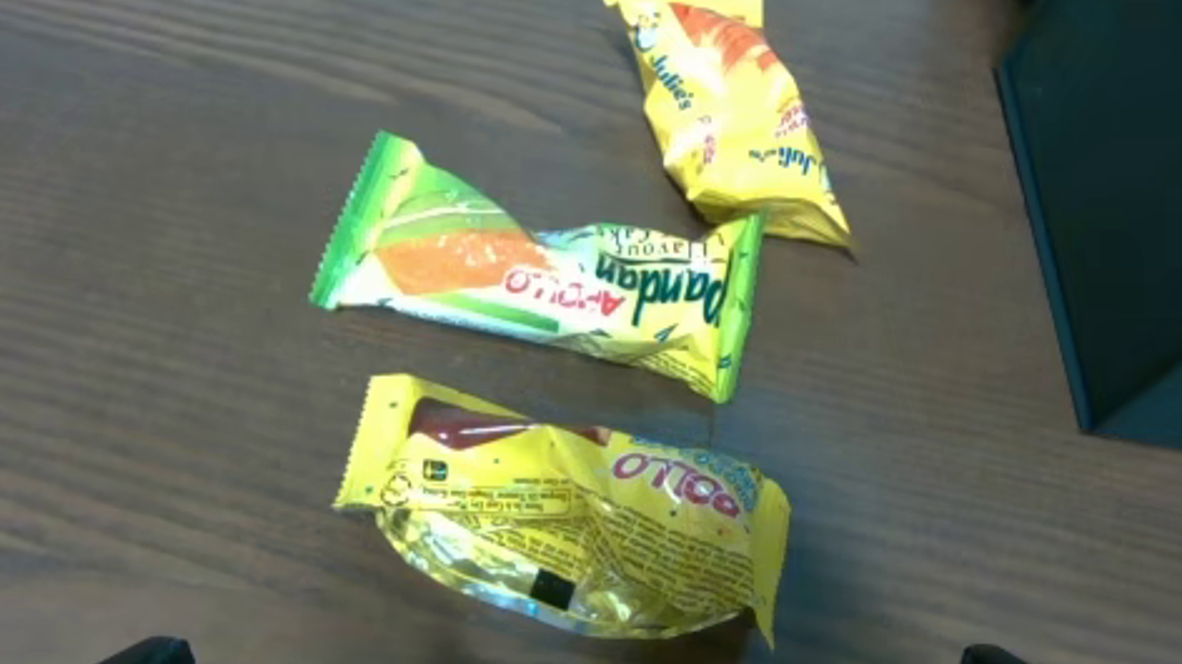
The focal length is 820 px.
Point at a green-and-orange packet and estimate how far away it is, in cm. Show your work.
Location: (624, 294)
Endpoints: (340, 213), (749, 311)
Size in the image = sqrt((749 - 340)^2 + (311 - 213)^2) = 421 px
Physical size ≈ 12.0 cm
Distance from the camera = focal length * physical size / size in the image = 820 * 12.0 / 421 = 23.4 cm
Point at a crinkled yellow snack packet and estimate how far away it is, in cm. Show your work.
Location: (607, 532)
Endpoints: (347, 467), (779, 575)
Size in the image = sqrt((779 - 347)^2 + (575 - 467)^2) = 445 px
Physical size ≈ 10.3 cm
Distance from the camera = focal length * physical size / size in the image = 820 * 10.3 / 445 = 19.0 cm
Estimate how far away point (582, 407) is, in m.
0.229
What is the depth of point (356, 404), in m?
0.223
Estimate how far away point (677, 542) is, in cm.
18.3
